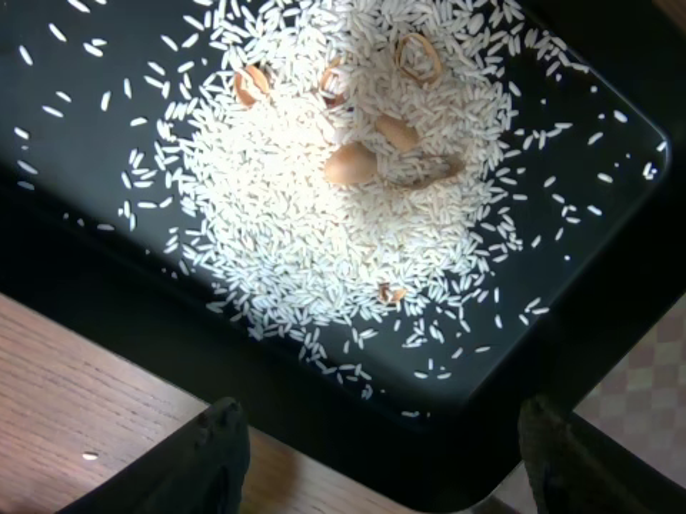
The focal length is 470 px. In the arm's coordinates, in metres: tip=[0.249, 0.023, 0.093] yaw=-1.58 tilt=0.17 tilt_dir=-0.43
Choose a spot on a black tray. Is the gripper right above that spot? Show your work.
Black tray: pixel (80, 273)
Going straight down, the gripper lands at: (361, 269)
Error right in the picture ~ -0.104 m
Error up in the picture ~ 0.004 m
Picture right, in the arm's axes = (cos(yaw), sin(yaw)) = (cos(-1.58), sin(-1.58)) = (-0.009, -1.000)
Picture up, in the arm's axes = (-sin(yaw), cos(yaw)) = (1.000, -0.009)
Move = error right * picture right + error up * picture up = -0.104 * (-0.009, -1.000) + 0.004 * (1.000, -0.009) = (0.005, 0.104) m
Goal = tip + move = (0.249, 0.023) + (0.005, 0.104) = (0.254, 0.127) m
Length of the move = sqrt(0.005**2 + 0.104**2) = 0.104 m
Lined up (within 0.02 m)? 0.104 >= 0.02, so no
